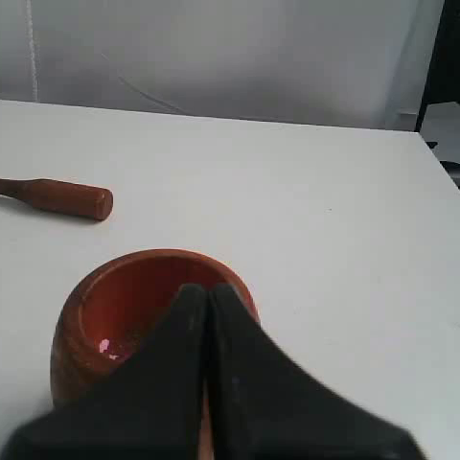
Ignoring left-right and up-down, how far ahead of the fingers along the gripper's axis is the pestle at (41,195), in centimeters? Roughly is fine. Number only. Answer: 34
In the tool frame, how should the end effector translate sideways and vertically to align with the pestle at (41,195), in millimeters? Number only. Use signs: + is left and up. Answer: [+151, -72]
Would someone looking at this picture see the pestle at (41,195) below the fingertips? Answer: no
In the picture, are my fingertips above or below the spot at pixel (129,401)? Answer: above
